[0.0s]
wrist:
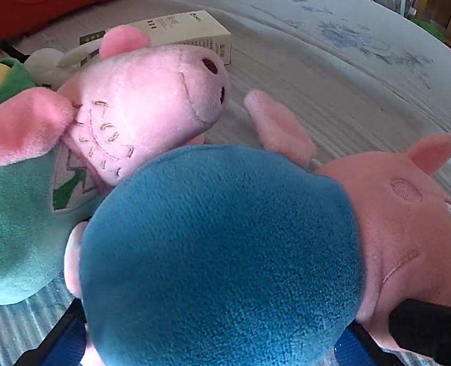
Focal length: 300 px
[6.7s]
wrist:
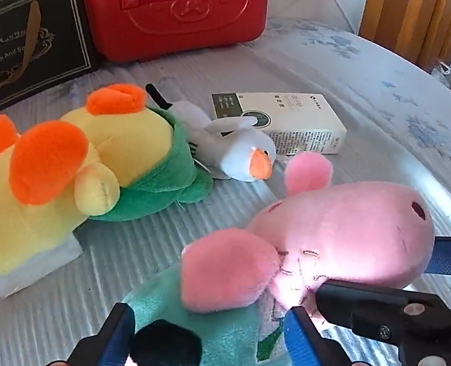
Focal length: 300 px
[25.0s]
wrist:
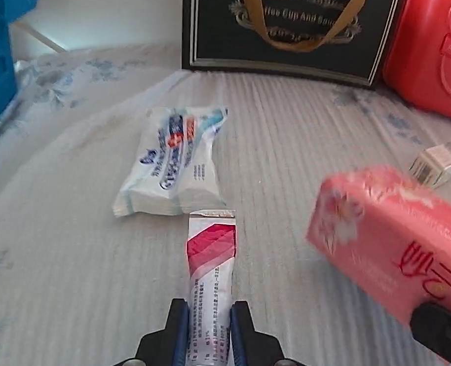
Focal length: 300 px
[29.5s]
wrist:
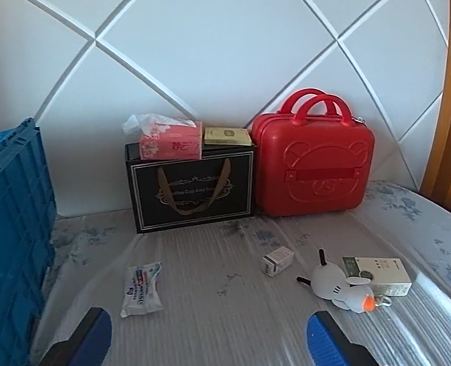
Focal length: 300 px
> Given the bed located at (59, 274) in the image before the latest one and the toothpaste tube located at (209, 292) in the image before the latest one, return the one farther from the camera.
Comparing the bed located at (59, 274) in the image before the latest one with the toothpaste tube located at (209, 292) in the image before the latest one, the object at greater depth is the bed.
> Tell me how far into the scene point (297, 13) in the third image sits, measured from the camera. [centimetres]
Point (297, 13) in the third image sits 32.4 centimeters from the camera.
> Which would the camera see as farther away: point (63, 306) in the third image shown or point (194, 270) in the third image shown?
Of the two, point (63, 306) in the third image shown and point (194, 270) in the third image shown, the farther is point (63, 306) in the third image shown.
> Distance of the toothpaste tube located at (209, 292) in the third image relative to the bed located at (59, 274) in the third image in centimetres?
The estimated distance from the toothpaste tube located at (209, 292) in the third image to the bed located at (59, 274) in the third image is 10.9 centimeters.
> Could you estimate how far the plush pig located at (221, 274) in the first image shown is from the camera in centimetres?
The range from the camera to the plush pig located at (221, 274) in the first image shown is 7.6 centimeters.
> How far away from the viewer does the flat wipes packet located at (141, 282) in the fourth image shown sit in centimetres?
The flat wipes packet located at (141, 282) in the fourth image shown has a depth from the camera of 50.6 centimeters.
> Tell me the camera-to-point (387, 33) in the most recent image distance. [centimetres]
Seen from the camera, point (387, 33) in the most recent image lies at a depth of 74.3 centimeters.
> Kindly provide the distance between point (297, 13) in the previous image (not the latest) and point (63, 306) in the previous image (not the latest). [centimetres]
The distance of point (297, 13) in the previous image (not the latest) from point (63, 306) in the previous image (not the latest) is about 38.0 centimeters.
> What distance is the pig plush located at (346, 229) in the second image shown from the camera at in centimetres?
The pig plush located at (346, 229) in the second image shown appears at a camera distance of 11.0 centimeters.
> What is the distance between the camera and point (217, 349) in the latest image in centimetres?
The distance between the lens and point (217, 349) in the latest image is 41.3 centimeters.
